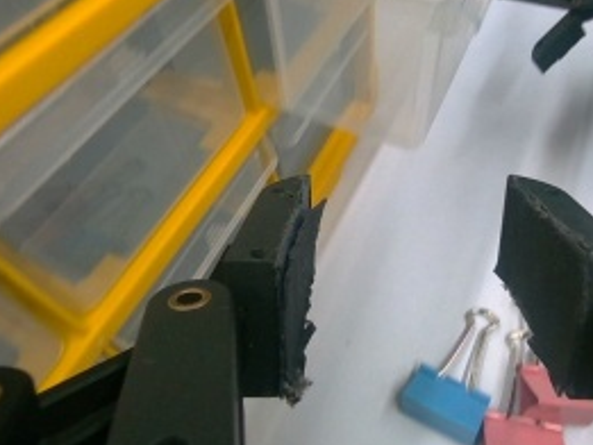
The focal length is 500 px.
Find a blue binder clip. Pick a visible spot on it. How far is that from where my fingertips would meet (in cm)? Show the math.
Where the fingertips would meet: pixel (408, 216), depth: about 11.4 cm
Blue binder clip: pixel (441, 400), depth: about 26.0 cm
Ahead = object depth - fingertip depth = 26.0 - 11.4 = 14.6 cm
Right of the fingertips: about 3.0 cm
Down from the fingertips: about 10.7 cm
Total distance = sqrt(ahead^2 + right^2 + down^2) = sqrt(14.6^2 + 3.0^2 + 10.7^2) = 18.3 cm
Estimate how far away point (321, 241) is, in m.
0.337
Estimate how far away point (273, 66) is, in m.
0.221
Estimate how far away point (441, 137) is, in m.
0.394
